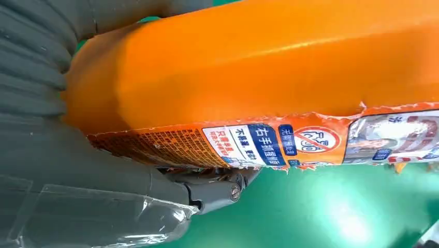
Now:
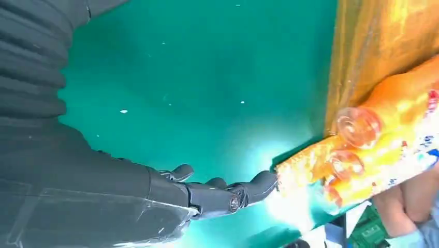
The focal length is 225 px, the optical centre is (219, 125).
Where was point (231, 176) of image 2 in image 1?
hidden
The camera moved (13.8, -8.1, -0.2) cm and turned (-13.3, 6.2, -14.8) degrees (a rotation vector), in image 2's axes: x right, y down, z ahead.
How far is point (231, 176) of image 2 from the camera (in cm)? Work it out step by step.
Same point in image 1: hidden, so can't triangulate
Depth ≈ 39.1 cm
